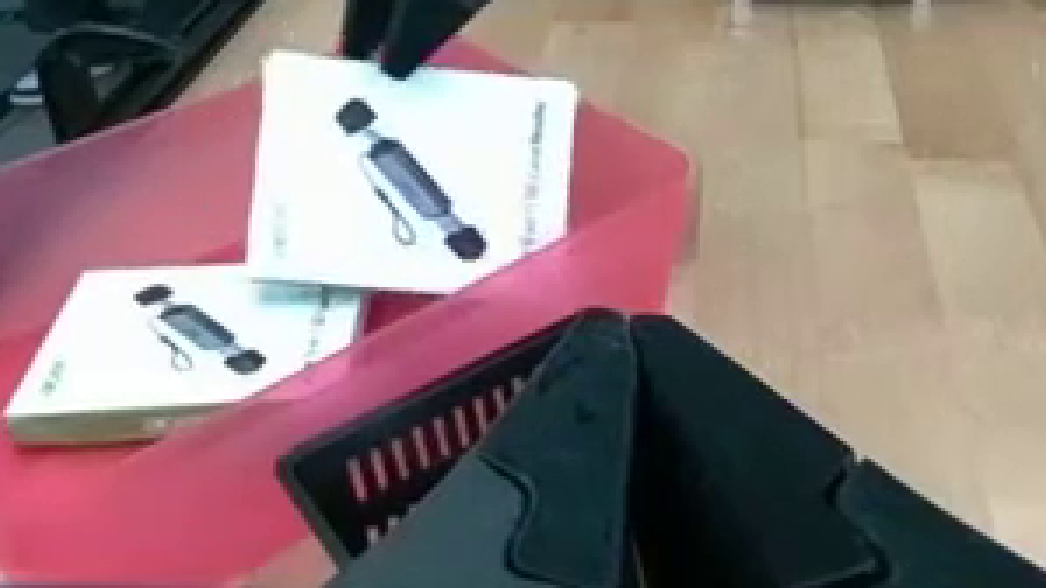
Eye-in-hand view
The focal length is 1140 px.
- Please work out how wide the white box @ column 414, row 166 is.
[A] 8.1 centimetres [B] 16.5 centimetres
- A
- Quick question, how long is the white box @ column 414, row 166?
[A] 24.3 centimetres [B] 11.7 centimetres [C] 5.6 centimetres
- B
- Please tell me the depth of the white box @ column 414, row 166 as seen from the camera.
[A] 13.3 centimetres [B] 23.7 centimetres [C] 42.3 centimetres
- C
